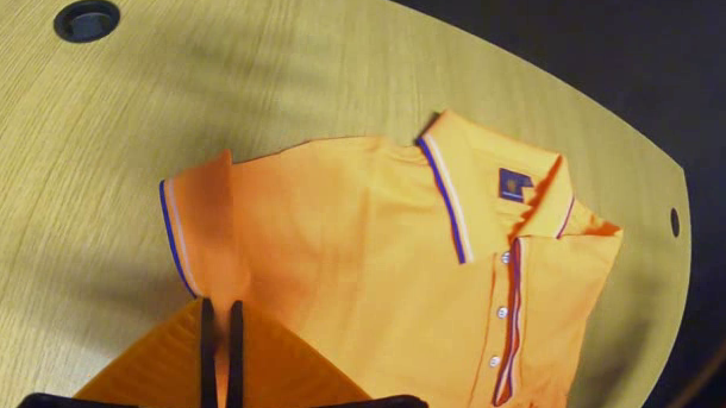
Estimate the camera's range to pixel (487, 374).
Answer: The camera is 24.9 cm from pixel (487, 374).
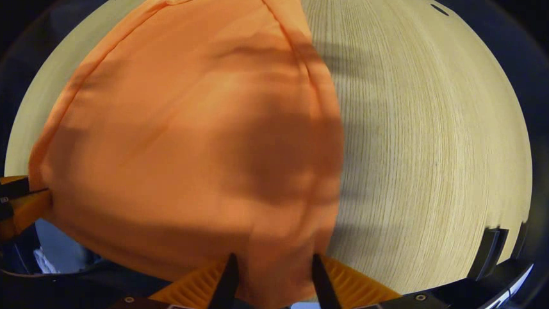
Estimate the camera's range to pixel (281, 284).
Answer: The camera is 12.2 cm from pixel (281, 284).
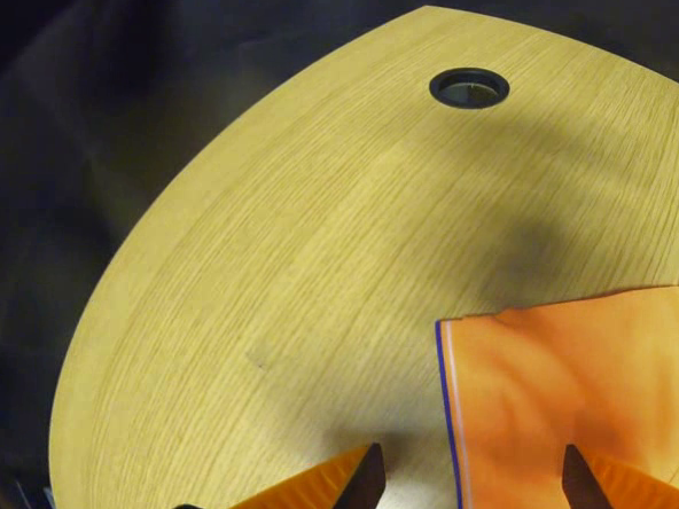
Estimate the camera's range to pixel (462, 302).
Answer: The camera is 15.9 cm from pixel (462, 302).
